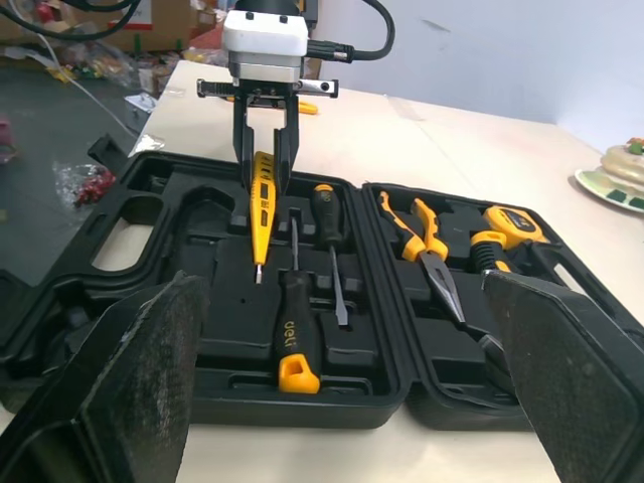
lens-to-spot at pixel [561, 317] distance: 3 inches
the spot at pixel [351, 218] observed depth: 12 inches
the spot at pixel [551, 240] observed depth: 14 inches
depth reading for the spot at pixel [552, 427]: 3 inches
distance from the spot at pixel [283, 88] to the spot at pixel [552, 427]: 10 inches
